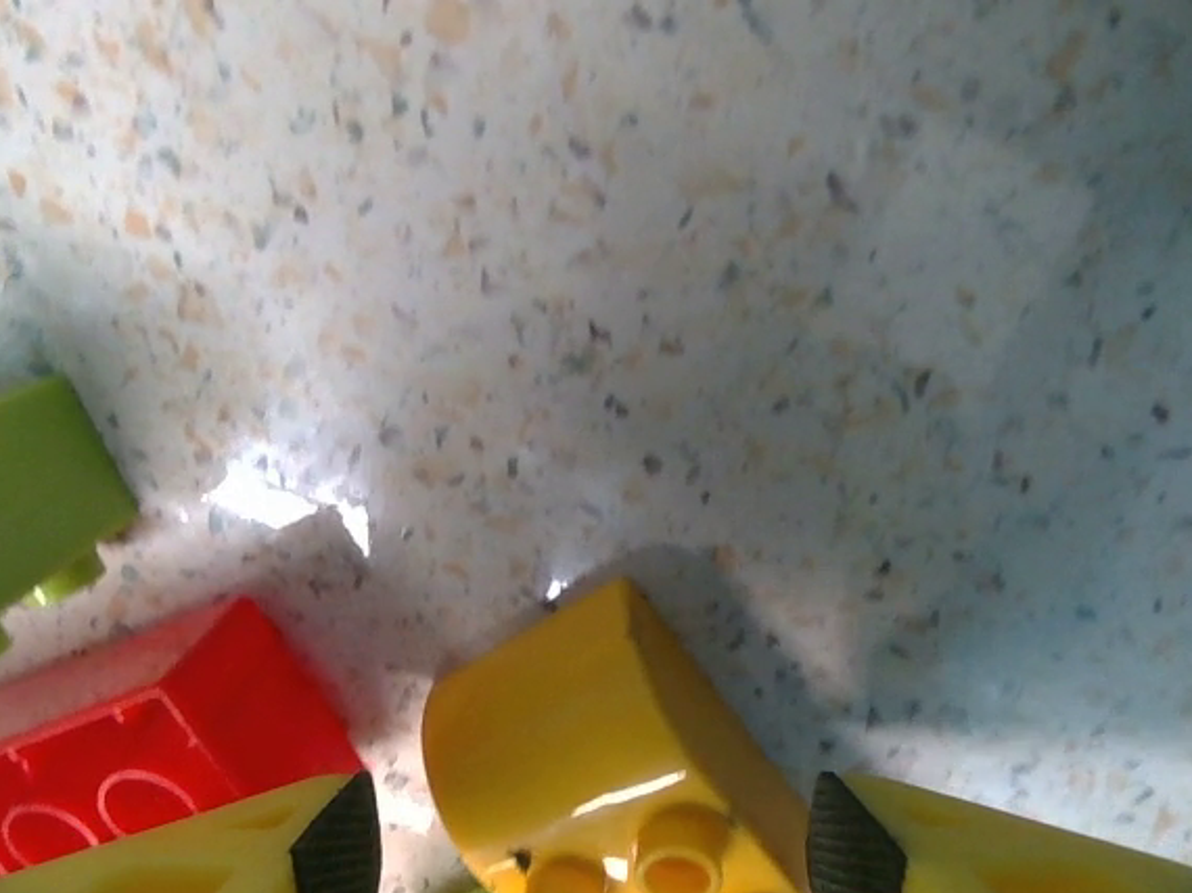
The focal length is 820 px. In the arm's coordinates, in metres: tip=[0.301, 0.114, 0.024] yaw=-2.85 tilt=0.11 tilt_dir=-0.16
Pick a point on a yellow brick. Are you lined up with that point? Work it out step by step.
Yellow brick: at (609, 785)
Going straight down, the gripper lands at: (592, 814)
Gap right in the picture ≈ 0.003 m
Gap up in the picture ≈ 0.009 m
Picture right, in the arm's axes = (cos(yaw), sin(yaw)) = (cos(-2.85), sin(-2.85)) = (-0.958, -0.287)
Picture up, in the arm's axes = (-sin(yaw), cos(yaw)) = (0.287, -0.958)
Move = gap right × picture right + gap up × picture up = 0.003 × (-0.958, -0.287) + 0.009 × (0.287, -0.958) = (0.000, -0.009) m
Target = tip + move = (0.301, 0.114) + (0.000, -0.009) = (0.301, 0.105) m
Distance to move = √(0.000² + (-0.009)²) = 0.009 m
Lined up (within 0.02 m)? 0.009 < 0.02, so yes
